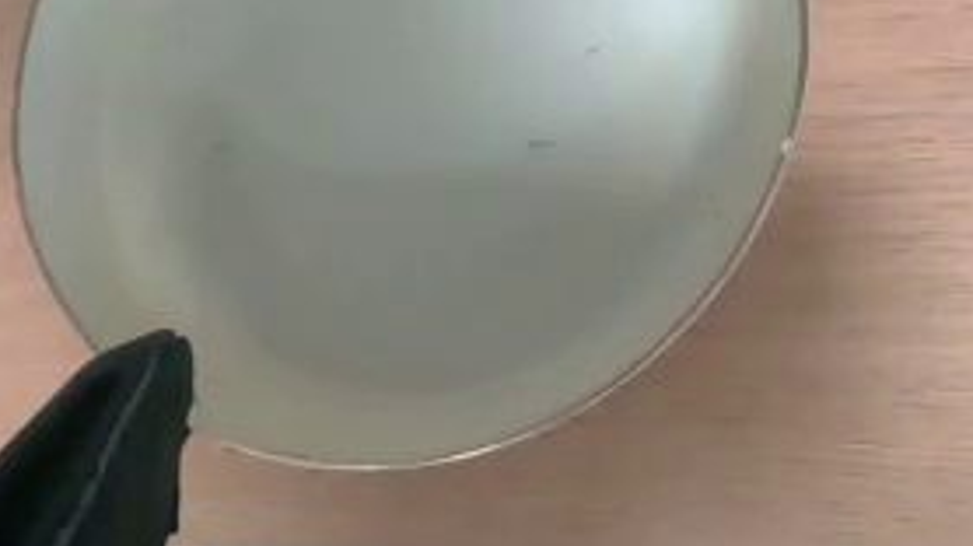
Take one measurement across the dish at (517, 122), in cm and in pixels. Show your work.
Physical size ≈ 14.5 cm
Opposite edges: (15, 122), (796, 122)
Apparent size = 796 − 15 = 781 px
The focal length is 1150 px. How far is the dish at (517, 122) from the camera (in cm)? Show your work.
Depth = focal length × physical size / apparent size = 1150 × 14.5 / 781 = 21.4 cm
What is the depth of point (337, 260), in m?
0.23
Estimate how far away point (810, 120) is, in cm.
21.8
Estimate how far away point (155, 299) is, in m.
0.22
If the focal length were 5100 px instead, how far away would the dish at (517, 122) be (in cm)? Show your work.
Depth = focal length × physical size / apparent size = 5100 × 14.5 / 781 = 94.7 cm
